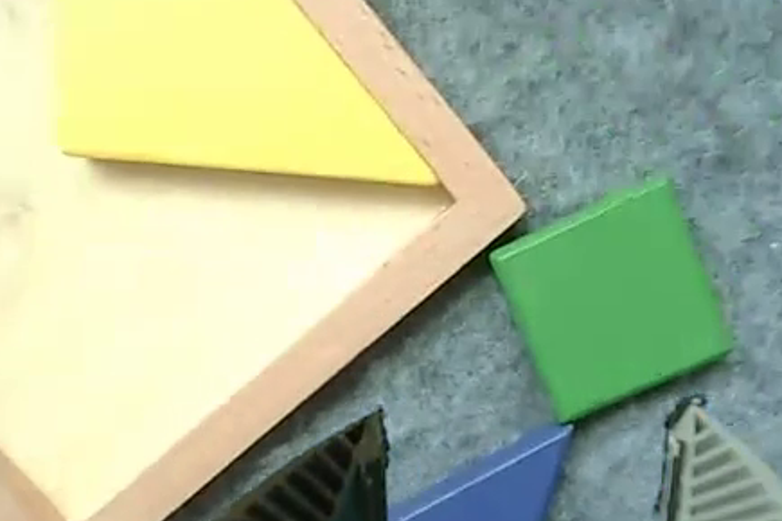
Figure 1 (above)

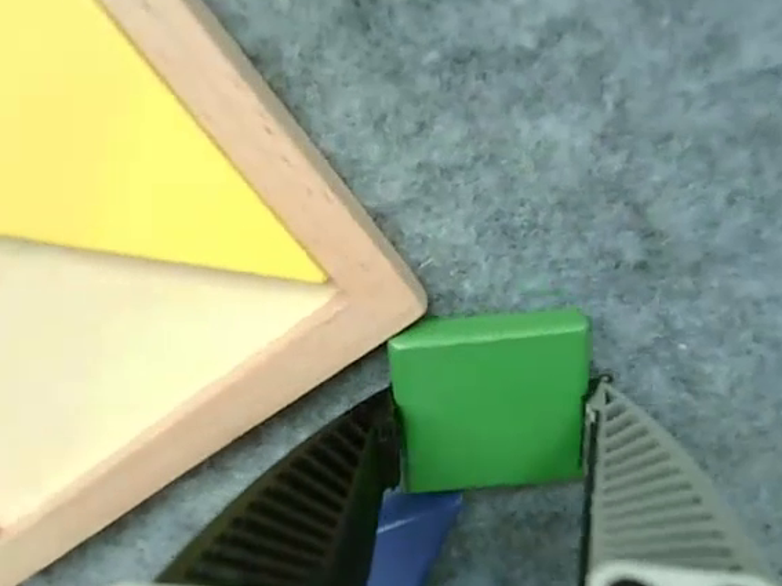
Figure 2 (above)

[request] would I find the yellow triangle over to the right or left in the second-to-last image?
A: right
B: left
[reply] B
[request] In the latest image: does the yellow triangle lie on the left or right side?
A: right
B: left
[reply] B
